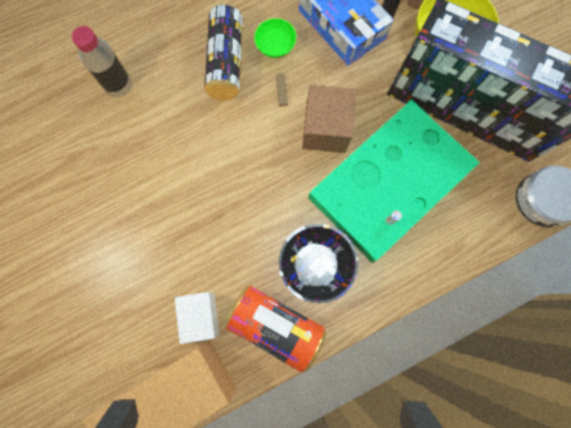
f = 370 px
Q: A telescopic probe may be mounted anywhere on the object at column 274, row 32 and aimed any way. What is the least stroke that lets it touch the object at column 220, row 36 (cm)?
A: 2.0
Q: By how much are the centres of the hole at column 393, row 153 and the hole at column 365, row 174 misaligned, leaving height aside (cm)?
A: 5.2
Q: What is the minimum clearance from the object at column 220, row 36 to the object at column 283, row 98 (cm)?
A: 5.8
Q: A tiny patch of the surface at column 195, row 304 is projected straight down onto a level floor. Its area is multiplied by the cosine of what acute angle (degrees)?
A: 0
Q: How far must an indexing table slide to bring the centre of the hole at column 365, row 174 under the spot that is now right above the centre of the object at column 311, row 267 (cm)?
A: 14.6
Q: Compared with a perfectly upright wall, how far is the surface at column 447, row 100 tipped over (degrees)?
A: 0
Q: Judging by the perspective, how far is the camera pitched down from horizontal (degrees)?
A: 76
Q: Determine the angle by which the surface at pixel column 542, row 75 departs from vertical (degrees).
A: 90
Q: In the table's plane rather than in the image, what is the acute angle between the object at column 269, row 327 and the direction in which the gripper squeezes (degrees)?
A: 29
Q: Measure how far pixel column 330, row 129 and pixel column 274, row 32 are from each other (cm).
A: 21.7
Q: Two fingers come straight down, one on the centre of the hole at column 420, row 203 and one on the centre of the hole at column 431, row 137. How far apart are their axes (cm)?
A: 10.1
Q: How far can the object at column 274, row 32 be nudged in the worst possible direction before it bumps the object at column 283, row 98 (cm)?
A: 2.4
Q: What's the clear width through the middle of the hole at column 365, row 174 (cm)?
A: 4.3
